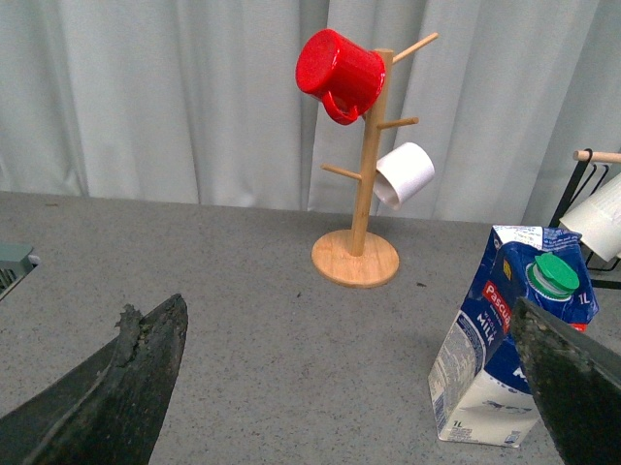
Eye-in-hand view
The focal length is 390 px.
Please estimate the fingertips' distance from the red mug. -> About 13.1 in
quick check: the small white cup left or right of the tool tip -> Right
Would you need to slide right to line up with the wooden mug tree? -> Yes
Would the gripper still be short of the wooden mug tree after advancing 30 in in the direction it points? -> No
